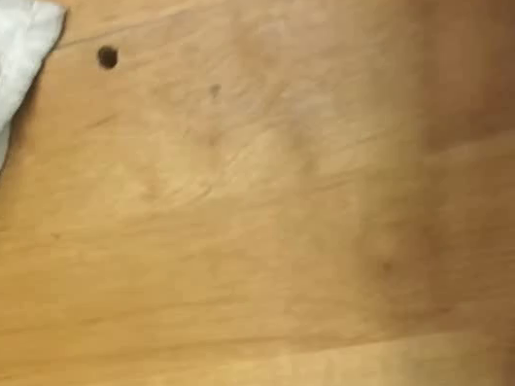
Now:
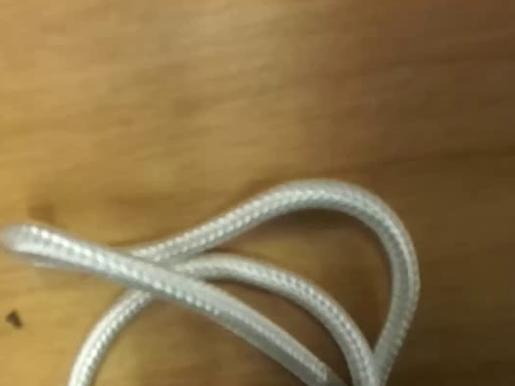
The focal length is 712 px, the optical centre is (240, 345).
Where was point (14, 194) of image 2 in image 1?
[17, 355]
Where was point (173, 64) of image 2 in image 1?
[81, 301]
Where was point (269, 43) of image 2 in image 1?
[121, 293]
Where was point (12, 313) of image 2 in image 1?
out of view
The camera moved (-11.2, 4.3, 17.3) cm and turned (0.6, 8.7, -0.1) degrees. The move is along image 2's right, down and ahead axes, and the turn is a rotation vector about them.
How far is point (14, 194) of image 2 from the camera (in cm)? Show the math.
Match in image 1: (17, 355)
Lens distortion: small
Without the rotation = (17, 355) rotated by (-0.6, -8.7, 0.1) degrees = (-109, 363)
Shift in y = 363 - 194 = 169 px
Pixels from centre = 363 - 345 = 18 px
Depth = (focal length × move down - pixels from centre × move ahead) / shift = (712 × 4.3 - 18 × 17.3) / 169 = (3061.6 - 311.4) / 169 = 2750.2 / 169 = 16.3 cm
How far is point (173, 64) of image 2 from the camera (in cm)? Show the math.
Match in image 1: (81, 301)
Lens distortion: small
Without the rotation = (81, 301) rotated by (-0.6, -8.7, 0.1) degrees = (-37, 306)
Shift in y = 306 - 64 = 242 px
Pixels from centre = 306 - 345 = -39 px
Depth = (focal length × move down - pixels from centre × move ahead) / shift = (712 × 4.3 - (-39) × 17.3) / 242 = (3061.6 - (-674.7)) / 242 = 3736.3 / 242 = 15.4 cm
